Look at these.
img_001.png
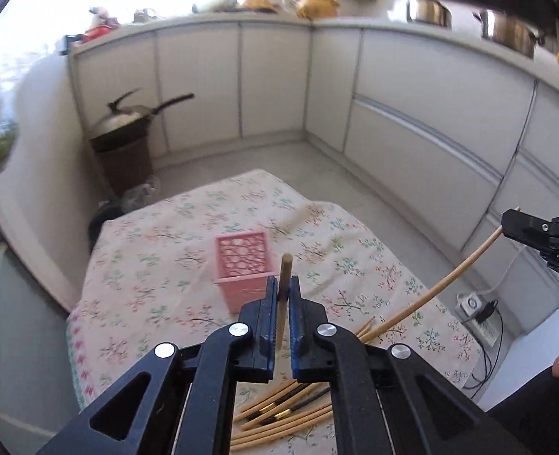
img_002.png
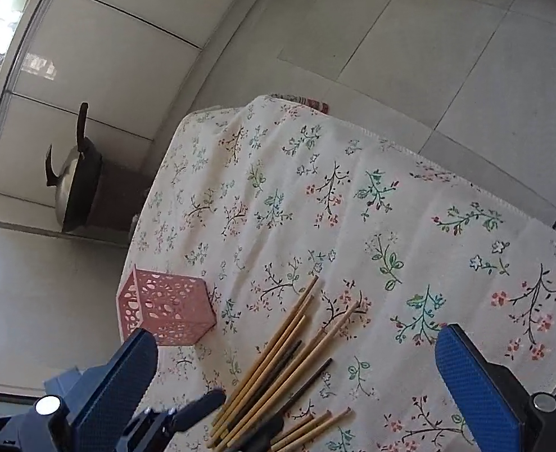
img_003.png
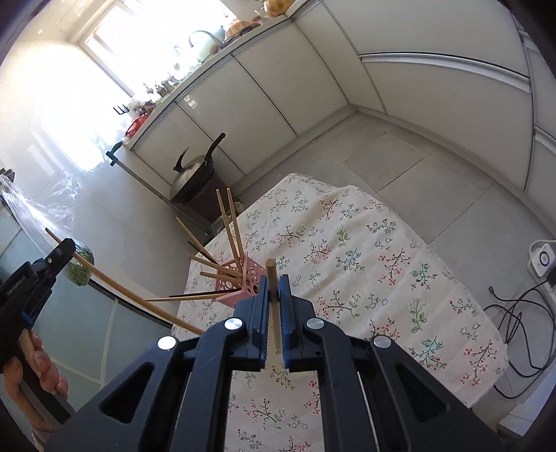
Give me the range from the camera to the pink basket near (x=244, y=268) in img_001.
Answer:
It's 13.5 in away.
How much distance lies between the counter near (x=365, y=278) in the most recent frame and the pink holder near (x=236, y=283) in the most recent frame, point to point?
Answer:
8.7 in or so.
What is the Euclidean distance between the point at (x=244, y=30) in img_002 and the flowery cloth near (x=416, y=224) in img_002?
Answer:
It comes to 47.3 in.
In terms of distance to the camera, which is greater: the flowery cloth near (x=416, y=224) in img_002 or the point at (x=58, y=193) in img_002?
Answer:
Probably the point at (x=58, y=193) in img_002.
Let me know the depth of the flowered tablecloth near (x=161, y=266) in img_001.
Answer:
15.1 in, roughly.
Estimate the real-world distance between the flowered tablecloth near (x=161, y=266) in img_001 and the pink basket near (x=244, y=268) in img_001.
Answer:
Roughly 6.5 in in a straight line.
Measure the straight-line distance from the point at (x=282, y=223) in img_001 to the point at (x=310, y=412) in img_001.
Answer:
Roughly 13.4 in in a straight line.
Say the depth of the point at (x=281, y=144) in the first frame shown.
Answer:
About 54.6 in from the camera.
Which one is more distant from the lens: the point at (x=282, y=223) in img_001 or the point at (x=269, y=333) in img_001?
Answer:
The point at (x=282, y=223) in img_001 is farther.
